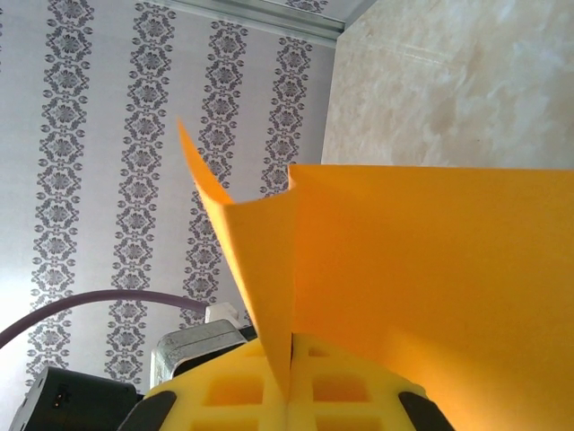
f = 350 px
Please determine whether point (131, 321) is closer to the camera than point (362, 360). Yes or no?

no

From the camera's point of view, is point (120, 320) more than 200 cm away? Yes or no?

no

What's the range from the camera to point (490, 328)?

11.7 cm

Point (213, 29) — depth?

66.2 cm

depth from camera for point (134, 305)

69.0 cm

